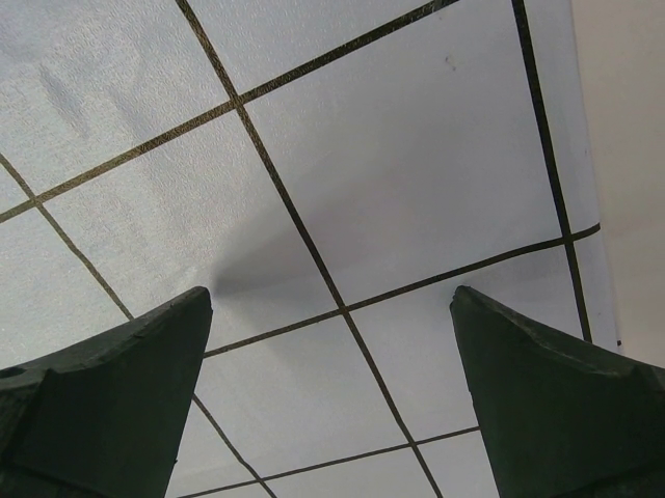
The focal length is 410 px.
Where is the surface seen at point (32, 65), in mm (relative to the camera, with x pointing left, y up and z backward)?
(92, 56, -122)

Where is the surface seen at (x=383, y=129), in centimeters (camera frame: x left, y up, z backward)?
(-1.5, 3.7, -12.7)

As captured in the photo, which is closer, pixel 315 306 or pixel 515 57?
pixel 515 57

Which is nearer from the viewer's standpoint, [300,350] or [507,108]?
[507,108]

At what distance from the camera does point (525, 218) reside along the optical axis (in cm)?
13.8

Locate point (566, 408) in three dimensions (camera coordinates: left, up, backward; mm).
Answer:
(-45, -31, -78)

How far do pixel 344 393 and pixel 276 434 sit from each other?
43 millimetres

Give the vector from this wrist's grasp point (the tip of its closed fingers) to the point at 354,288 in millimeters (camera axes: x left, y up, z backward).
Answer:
(-9, 2, -4)

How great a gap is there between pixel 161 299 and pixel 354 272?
0.253 ft

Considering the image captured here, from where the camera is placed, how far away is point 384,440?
0.191m

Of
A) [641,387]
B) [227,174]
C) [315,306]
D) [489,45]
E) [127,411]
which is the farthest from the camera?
[315,306]

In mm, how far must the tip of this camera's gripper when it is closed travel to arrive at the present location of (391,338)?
34

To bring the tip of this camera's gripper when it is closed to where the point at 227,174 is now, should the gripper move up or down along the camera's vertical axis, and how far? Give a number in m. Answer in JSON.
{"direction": "up", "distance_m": 0.042}

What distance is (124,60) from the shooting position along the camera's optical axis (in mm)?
121

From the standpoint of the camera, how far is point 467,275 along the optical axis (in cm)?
14.9

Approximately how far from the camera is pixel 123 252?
151 millimetres

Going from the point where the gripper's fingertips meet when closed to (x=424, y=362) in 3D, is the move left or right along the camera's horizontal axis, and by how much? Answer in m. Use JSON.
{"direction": "right", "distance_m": 0.039}

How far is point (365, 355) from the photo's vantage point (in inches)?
6.62

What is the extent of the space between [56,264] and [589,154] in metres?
0.193

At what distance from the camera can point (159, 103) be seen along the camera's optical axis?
12.6 centimetres

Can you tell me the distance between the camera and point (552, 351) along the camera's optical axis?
0.285 ft

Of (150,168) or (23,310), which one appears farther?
(23,310)

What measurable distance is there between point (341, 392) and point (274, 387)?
2.9cm

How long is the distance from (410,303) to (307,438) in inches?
3.53

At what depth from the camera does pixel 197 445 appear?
0.652 feet

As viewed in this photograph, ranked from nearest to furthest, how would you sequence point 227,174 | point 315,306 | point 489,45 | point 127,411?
point 127,411
point 489,45
point 227,174
point 315,306

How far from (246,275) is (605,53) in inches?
5.28
